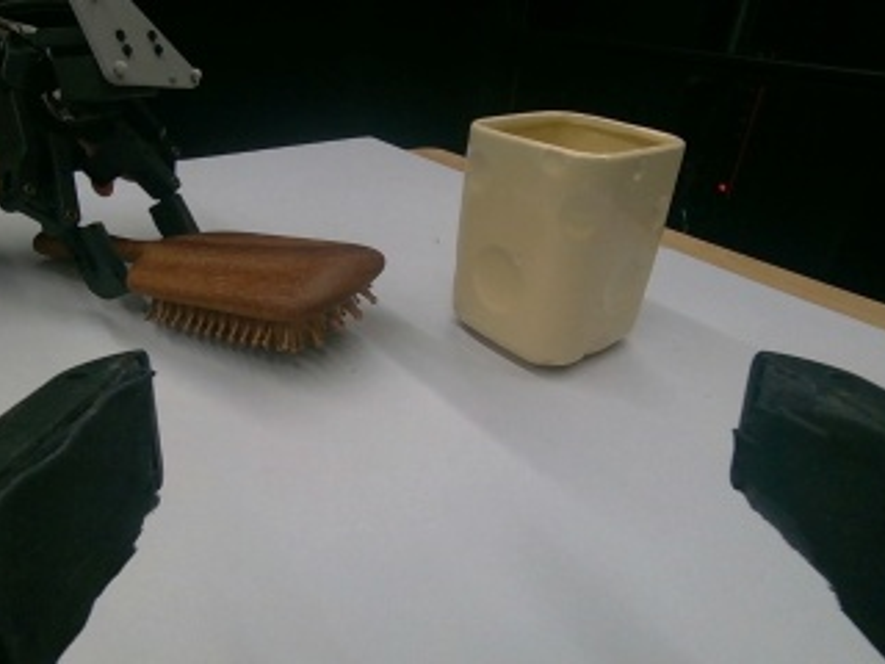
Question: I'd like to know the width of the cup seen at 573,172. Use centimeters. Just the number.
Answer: 10

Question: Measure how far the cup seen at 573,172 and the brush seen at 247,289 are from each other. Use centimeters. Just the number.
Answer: 15

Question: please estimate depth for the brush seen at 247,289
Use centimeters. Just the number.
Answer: 28

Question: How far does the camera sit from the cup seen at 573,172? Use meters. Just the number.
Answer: 0.25

